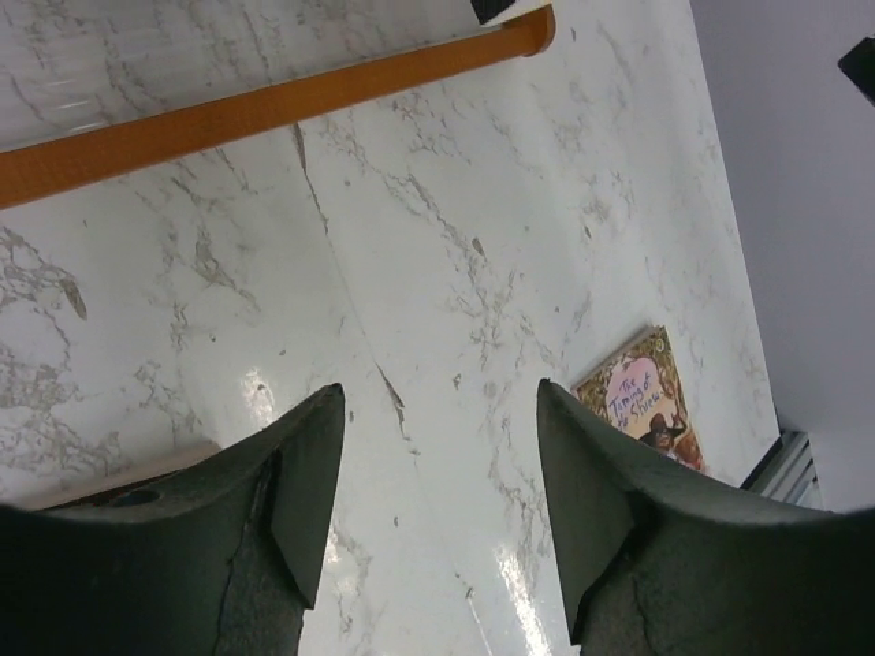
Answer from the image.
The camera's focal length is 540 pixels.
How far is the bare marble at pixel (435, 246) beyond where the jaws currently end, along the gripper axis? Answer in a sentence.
In the pointing direction, the distance still to close between the jaws and the bare marble at pixel (435, 246) is 0.202 m.

